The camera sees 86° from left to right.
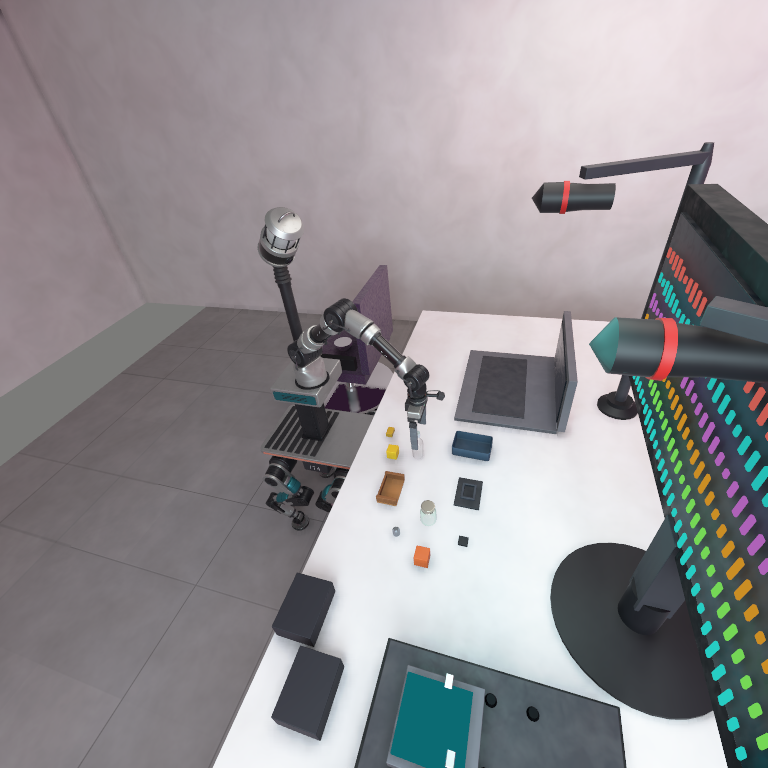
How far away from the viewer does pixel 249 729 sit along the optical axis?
3.307 feet

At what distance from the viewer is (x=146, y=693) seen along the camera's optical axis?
68.72 inches

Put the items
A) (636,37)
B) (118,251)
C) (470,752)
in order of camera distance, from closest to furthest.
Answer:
(470,752), (636,37), (118,251)

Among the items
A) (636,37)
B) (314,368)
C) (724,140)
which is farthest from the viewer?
(724,140)

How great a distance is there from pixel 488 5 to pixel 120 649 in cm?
405.0

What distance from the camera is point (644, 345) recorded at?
1.827 ft

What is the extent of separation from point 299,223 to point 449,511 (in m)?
1.186

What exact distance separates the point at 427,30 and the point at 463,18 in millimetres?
233

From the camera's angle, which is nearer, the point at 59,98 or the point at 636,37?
the point at 636,37

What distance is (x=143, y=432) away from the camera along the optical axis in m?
3.085

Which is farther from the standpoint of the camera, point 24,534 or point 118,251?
point 118,251

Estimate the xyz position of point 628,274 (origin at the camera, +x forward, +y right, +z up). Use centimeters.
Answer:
(319.2, 191.7, 85.9)

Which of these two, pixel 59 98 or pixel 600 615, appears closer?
pixel 600 615

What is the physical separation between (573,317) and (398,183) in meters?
1.864

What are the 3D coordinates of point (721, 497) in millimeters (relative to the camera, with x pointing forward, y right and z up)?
(691, 573, -193)

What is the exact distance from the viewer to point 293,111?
3.172 metres

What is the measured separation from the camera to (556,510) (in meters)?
1.402

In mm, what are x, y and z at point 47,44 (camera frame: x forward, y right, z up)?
(3407, -2816, 2841)

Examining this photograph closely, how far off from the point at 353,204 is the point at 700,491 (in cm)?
335.3

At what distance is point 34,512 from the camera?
2577mm

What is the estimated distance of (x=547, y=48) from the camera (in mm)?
2527

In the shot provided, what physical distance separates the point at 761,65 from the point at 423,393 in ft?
9.400

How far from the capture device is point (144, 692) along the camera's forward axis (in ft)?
5.739
